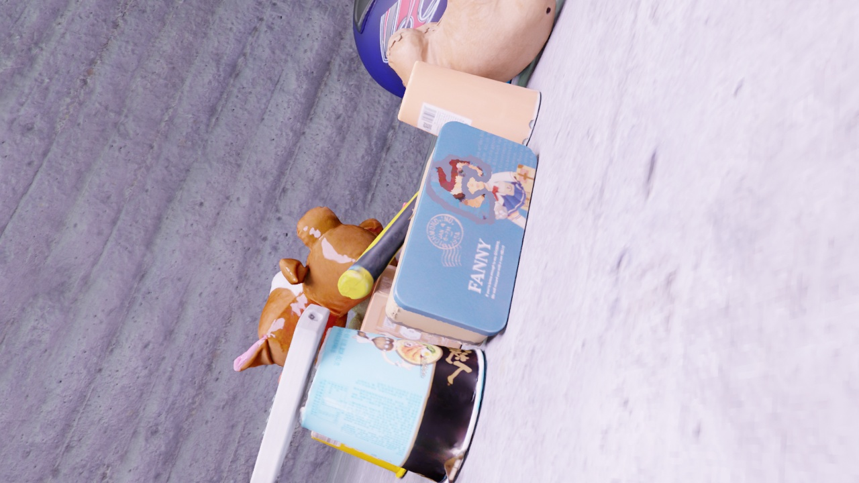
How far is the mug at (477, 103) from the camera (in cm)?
59.6
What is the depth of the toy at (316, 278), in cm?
68.0
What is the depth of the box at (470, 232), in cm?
48.3
